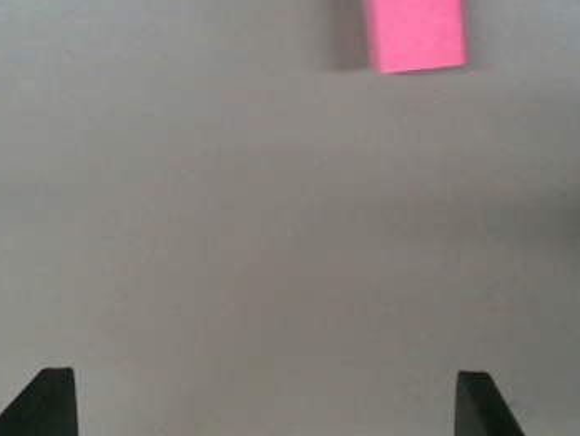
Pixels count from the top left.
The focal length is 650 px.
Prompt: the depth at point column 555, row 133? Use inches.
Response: 20.2 inches.

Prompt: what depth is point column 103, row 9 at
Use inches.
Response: 19.1 inches.

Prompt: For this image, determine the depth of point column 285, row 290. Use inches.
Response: 21.8 inches.

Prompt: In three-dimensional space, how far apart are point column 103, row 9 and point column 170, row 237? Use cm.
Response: 18.9 centimetres.

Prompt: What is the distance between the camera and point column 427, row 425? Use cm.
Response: 59.3 centimetres.

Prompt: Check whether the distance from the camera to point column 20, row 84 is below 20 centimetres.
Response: No.

